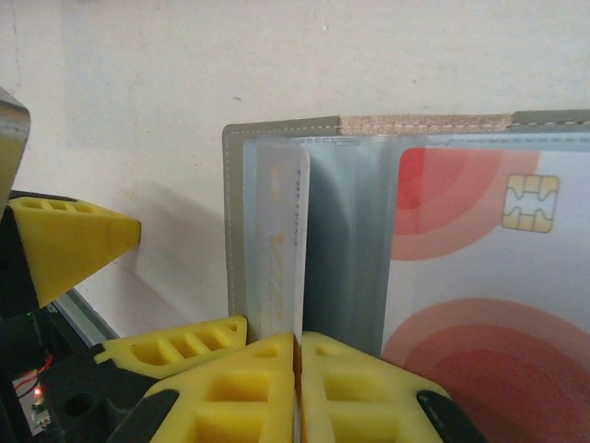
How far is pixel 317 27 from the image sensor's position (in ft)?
0.369

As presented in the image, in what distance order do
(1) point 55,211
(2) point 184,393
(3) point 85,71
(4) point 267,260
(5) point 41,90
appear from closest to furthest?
(2) point 184,393 < (4) point 267,260 < (1) point 55,211 < (3) point 85,71 < (5) point 41,90

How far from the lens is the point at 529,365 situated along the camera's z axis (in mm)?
78

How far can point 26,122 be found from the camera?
0.090 metres

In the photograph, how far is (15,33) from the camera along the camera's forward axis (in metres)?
0.304

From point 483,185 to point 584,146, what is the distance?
0.061ft

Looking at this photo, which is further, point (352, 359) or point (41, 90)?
point (41, 90)

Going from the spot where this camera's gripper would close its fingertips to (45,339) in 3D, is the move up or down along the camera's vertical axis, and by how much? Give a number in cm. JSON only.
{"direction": "down", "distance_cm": 7.3}

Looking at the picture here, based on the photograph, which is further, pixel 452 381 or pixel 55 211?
pixel 55 211

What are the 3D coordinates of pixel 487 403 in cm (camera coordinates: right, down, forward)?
(4.6, 4.3, 8.5)

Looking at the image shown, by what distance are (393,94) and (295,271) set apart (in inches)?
2.19

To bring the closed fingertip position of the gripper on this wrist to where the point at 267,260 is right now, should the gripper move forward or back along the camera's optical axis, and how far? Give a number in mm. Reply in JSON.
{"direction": "forward", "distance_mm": 24}

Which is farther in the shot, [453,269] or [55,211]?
[55,211]

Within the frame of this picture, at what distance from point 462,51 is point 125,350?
0.121m

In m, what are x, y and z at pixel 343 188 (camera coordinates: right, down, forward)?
(0.015, -0.009, 0.105)

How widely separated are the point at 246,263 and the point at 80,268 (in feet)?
0.364

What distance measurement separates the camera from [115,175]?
217 millimetres

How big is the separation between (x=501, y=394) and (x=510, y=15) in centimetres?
8.6

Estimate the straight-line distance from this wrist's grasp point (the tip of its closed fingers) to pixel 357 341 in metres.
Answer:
0.020

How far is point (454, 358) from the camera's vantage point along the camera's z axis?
8.9cm

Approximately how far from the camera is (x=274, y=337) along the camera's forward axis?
0.087m

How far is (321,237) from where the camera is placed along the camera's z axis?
0.109 metres

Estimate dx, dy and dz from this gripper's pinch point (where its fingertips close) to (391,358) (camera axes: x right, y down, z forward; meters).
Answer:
(0.026, 0.004, 0.006)

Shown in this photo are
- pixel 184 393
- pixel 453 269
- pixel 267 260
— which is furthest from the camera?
pixel 267 260

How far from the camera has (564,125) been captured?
7.4 cm

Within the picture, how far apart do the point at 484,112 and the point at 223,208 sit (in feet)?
0.337

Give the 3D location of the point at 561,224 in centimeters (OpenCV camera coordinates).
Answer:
(5.3, 0.1, 7.1)
